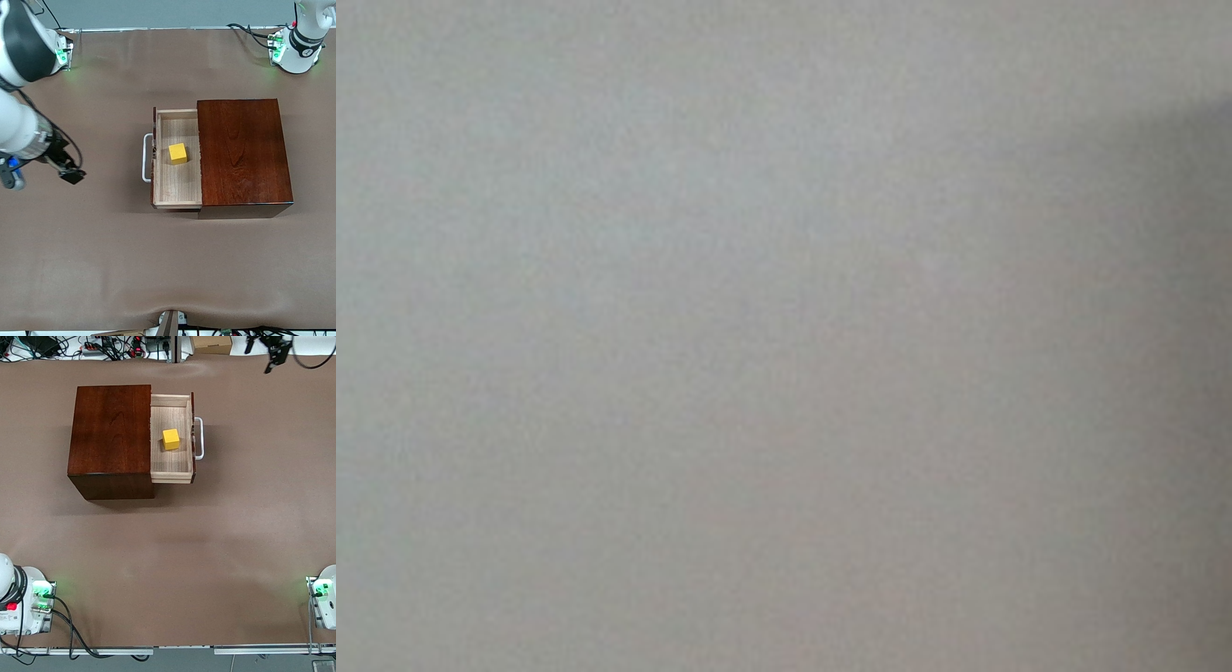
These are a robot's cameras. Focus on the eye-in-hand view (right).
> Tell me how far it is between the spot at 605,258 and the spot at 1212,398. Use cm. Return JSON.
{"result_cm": 29.1}
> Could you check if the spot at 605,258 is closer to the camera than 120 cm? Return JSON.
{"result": true}
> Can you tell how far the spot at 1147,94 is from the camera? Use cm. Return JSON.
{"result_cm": 59.1}
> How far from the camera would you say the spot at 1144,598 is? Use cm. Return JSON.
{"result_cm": 60.3}
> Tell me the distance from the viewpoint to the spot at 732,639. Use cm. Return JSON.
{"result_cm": 65.3}
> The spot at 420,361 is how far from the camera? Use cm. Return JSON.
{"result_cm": 68.2}
